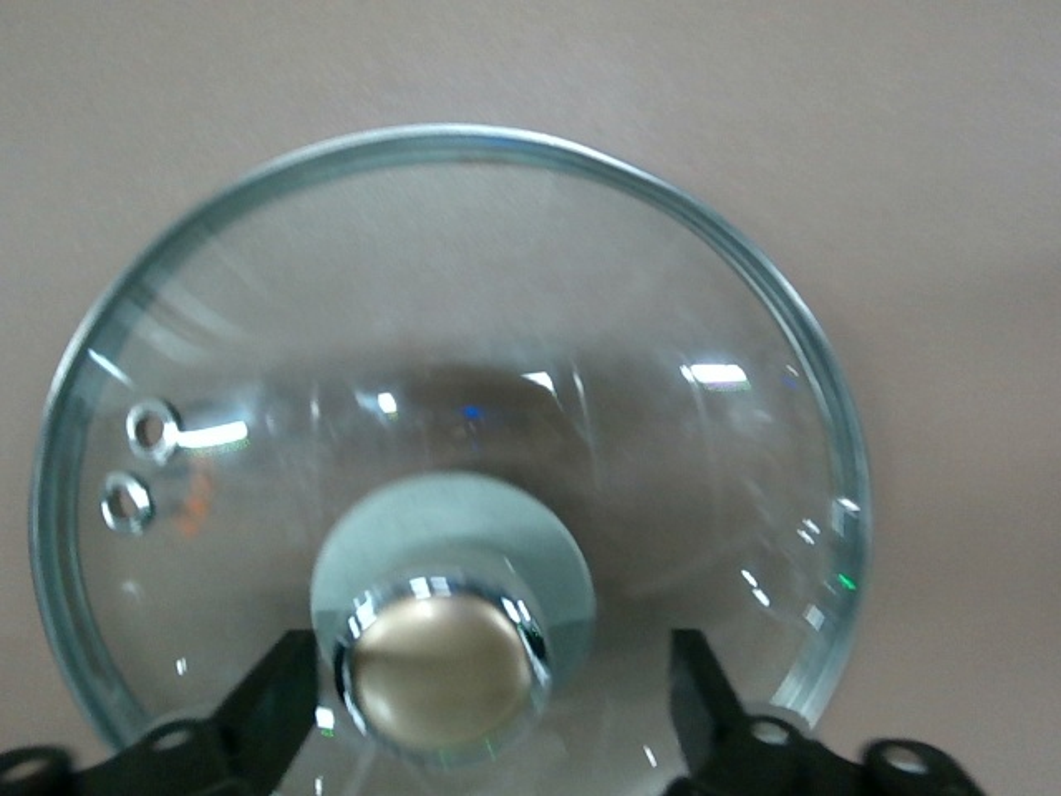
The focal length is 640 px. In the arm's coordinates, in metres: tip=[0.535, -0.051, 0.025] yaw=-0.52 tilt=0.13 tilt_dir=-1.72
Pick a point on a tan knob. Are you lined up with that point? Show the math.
Tan knob: pixel (445, 669)
Spot straight below the gripper: (495, 648)
Gap right in the image ≈ -0.010 m
Gap up in the image ≈ 0.013 m, after correcting for the viewing angle (in raw pixels, the point is below the landing spot)
Image right, in the arm's axes = (cos(yaw), sin(yaw)) = (cos(-0.52), sin(-0.52)) = (0.868, -0.497)
Image up, in the arm's axes = (-sin(yaw), cos(yaw)) = (0.497, 0.868)
Move = gap right × image right + gap up × image up = -0.010 × (0.868, -0.497) + 0.013 × (0.497, 0.868) = (-0.002, 0.016) m
New position = tip + move = (0.535, -0.051) + (-0.002, 0.016) = (0.533, -0.035) m
Distance to move = √((-0.002)² + 0.016²) = 0.016 m
Lined up (within 0.02 m)? 0.016 < 0.02, so yes
